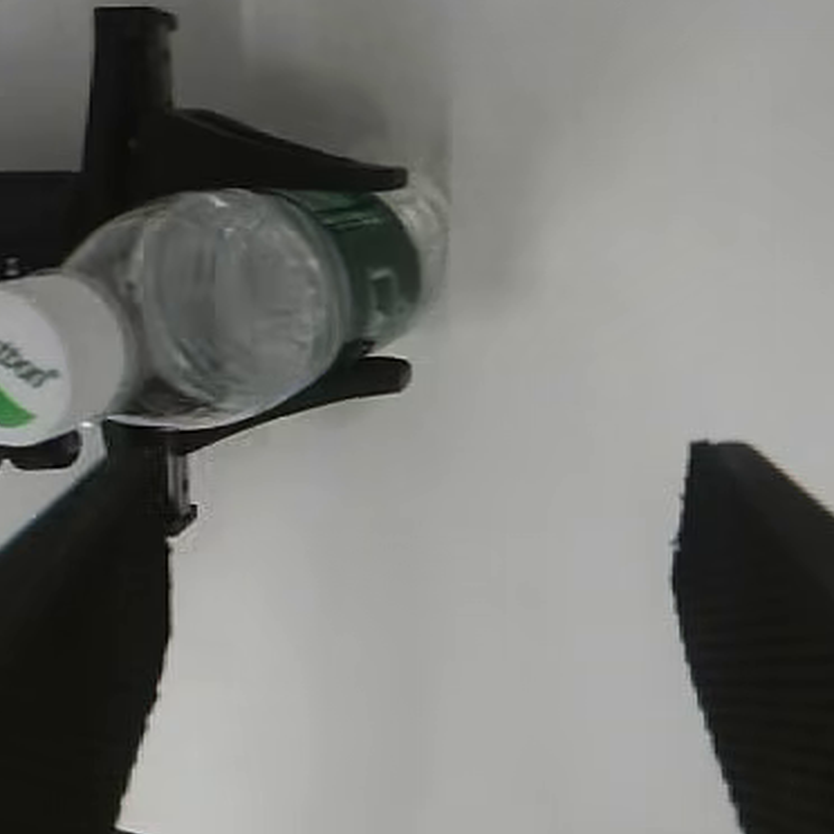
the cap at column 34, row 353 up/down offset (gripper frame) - 2.9 cm down
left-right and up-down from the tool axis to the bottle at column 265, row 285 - 3.8 cm to the left / 4.2 cm down
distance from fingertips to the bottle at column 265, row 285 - 17.2 cm
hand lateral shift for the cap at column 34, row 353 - 7.7 cm to the left
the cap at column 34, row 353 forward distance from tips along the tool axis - 10.1 cm
